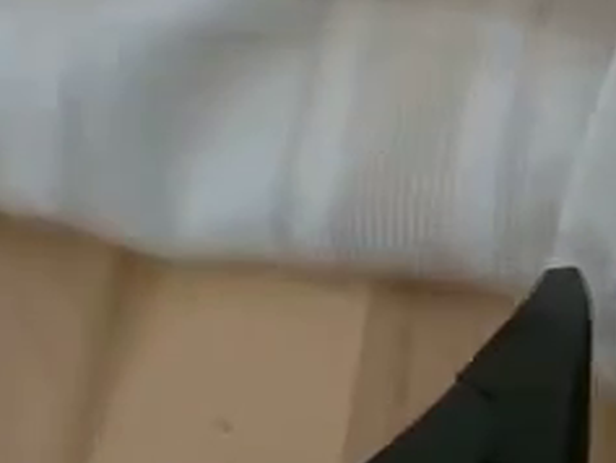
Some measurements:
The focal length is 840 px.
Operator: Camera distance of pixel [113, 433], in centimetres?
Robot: 14.9 centimetres
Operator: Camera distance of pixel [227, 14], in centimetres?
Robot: 16.0 centimetres
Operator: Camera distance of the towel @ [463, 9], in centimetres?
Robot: 15.1 centimetres
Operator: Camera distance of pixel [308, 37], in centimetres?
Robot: 15.8 centimetres
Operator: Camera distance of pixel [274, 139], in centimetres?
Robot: 15.2 centimetres
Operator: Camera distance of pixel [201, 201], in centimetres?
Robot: 15.3 centimetres
